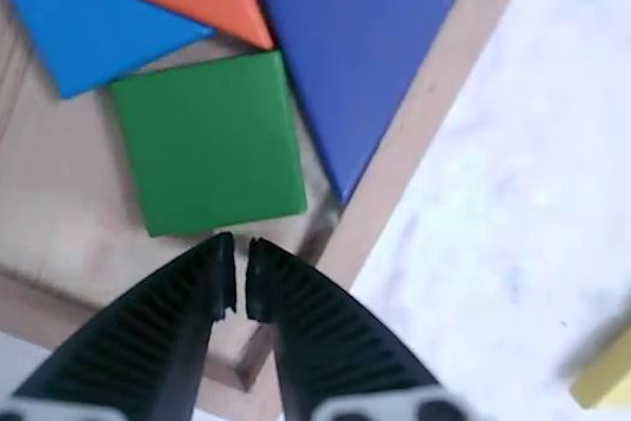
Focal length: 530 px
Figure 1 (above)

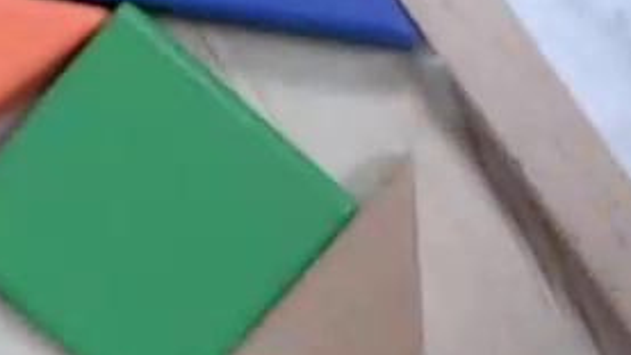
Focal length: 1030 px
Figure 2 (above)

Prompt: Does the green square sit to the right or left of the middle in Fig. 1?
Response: left

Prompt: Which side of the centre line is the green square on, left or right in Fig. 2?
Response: left

